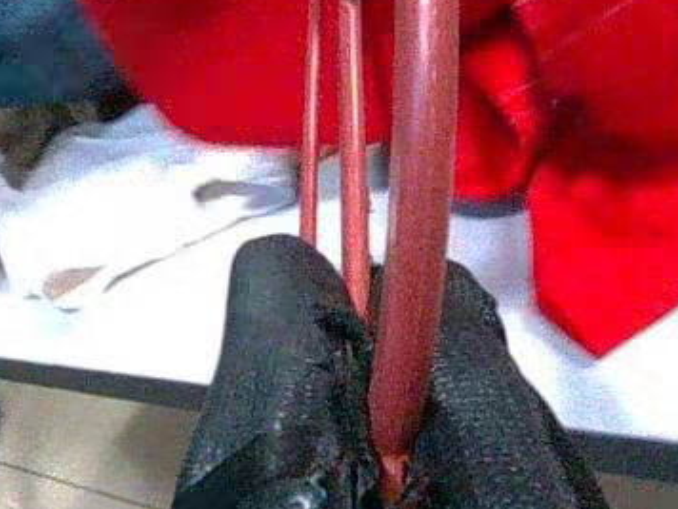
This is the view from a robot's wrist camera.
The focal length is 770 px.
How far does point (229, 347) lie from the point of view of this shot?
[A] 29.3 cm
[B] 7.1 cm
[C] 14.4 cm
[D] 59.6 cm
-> B
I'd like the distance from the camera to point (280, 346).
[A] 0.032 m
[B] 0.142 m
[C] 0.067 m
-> C
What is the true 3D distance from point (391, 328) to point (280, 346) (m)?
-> 0.010 m
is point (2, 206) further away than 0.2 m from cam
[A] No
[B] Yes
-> B
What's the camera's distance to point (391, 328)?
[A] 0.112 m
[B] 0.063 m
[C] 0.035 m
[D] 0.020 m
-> B
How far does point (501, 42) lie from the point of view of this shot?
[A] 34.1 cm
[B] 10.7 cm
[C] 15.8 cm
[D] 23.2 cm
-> D
